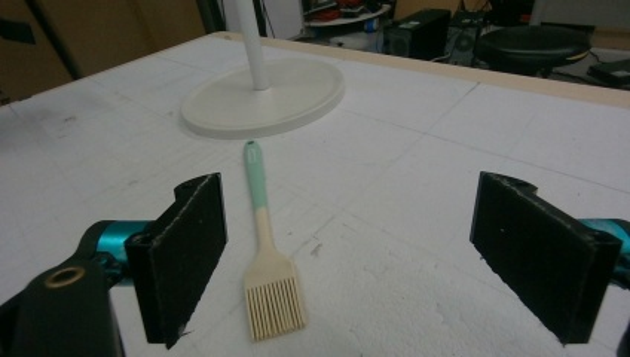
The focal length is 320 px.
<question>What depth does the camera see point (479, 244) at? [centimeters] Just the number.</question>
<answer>9.9</answer>
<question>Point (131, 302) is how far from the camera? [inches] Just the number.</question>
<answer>7.7</answer>
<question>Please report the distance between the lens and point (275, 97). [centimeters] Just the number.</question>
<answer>37.7</answer>
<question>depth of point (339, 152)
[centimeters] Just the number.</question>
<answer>29.7</answer>
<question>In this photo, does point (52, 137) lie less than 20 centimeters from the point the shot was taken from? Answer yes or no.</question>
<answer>No.</answer>
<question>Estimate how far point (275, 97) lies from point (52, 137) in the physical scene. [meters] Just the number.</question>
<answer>0.294</answer>
